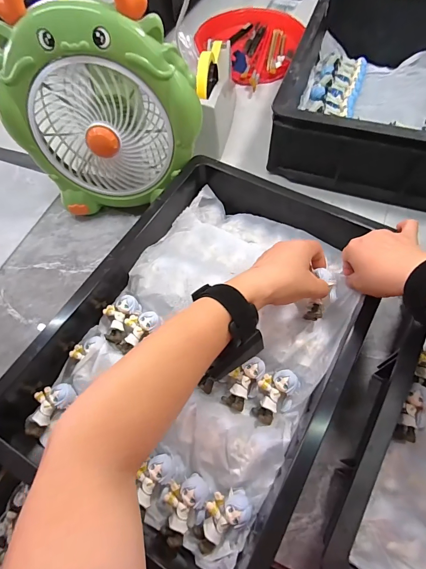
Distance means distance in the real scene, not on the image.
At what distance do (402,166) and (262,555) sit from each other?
1.717 ft

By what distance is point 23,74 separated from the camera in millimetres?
372

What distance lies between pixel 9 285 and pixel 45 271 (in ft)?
0.187

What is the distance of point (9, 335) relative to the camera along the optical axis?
44.4 centimetres

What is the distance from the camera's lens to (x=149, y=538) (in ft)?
0.971

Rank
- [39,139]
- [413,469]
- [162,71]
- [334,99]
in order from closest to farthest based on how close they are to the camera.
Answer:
[413,469], [162,71], [39,139], [334,99]

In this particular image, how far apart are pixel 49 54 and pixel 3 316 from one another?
336 millimetres

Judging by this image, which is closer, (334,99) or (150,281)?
(150,281)

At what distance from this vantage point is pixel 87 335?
39.0 cm

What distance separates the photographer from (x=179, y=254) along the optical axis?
1.467 ft

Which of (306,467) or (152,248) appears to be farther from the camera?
(152,248)

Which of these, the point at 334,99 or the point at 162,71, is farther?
the point at 334,99

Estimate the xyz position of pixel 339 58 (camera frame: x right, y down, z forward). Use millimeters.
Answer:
(257, -456, 685)

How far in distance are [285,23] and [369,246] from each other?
724 millimetres

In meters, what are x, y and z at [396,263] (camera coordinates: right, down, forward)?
(0.175, -0.019, 0.305)

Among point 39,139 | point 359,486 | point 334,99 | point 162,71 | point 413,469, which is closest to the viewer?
point 359,486

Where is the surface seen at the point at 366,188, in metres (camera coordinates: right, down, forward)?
(0.256, -0.157, 0.545)

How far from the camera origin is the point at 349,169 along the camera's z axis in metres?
0.525

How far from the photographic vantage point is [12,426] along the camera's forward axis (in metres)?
0.345

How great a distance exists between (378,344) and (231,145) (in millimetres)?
438

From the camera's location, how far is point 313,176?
1.837 feet

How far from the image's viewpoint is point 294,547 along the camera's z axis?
311 millimetres

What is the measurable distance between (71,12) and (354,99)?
19.60 inches
